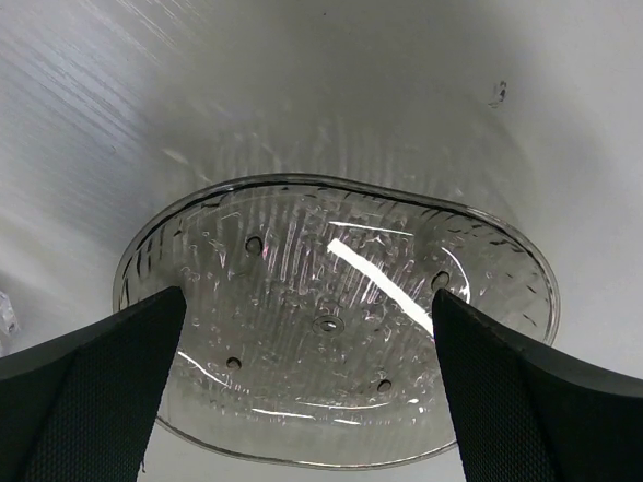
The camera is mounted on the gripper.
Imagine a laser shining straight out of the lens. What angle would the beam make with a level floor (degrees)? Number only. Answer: 53
